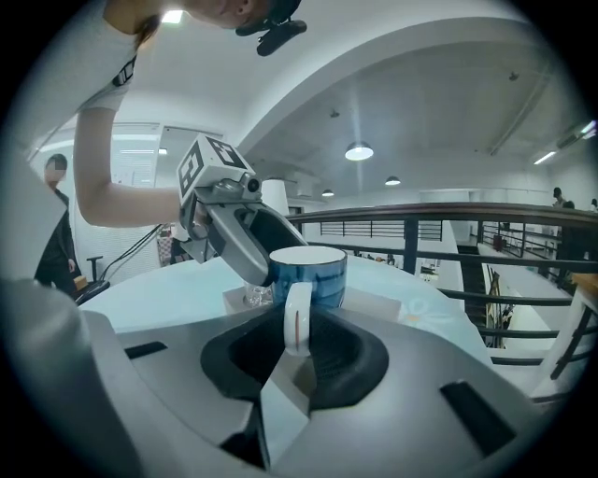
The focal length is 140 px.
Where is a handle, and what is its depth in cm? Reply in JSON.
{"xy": [296, 317], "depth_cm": 9.1}
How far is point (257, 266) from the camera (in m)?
0.104
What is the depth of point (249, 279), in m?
0.110
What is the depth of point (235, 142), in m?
1.795
